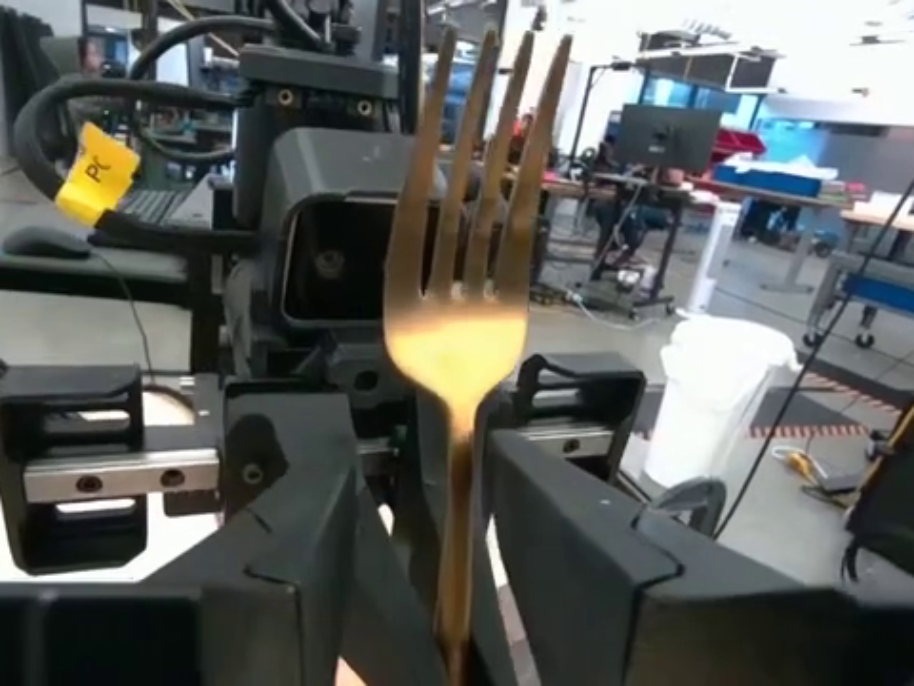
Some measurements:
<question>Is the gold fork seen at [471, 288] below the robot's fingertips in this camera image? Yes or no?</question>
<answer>No.</answer>
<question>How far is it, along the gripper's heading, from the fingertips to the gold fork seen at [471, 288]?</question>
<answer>Estimated 0.018 meters.</answer>
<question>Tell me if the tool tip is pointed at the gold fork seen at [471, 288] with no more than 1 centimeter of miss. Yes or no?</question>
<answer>No.</answer>
